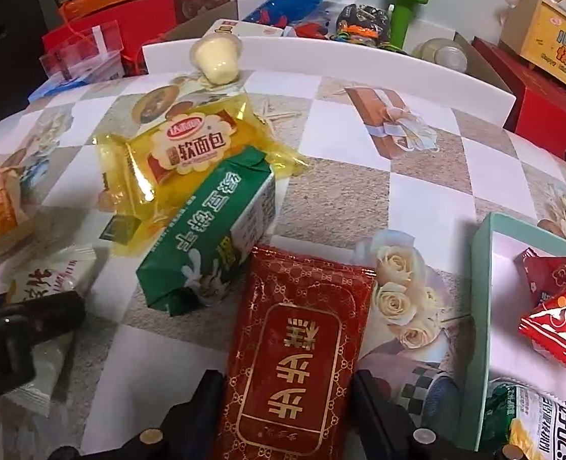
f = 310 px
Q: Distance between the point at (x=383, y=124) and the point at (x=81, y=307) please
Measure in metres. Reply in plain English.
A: The estimated distance from the point at (x=81, y=307) to the point at (x=383, y=124) is 0.229 meters.
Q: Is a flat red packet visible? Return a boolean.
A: True
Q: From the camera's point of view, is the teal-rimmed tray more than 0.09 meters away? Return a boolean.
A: True
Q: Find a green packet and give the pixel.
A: (x=213, y=233)
